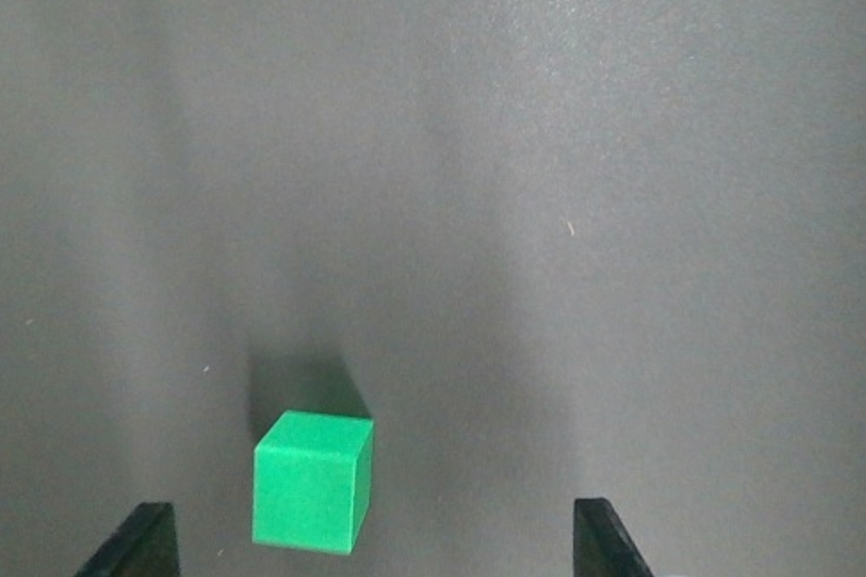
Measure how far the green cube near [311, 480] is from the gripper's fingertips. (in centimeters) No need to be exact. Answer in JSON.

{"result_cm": 7}

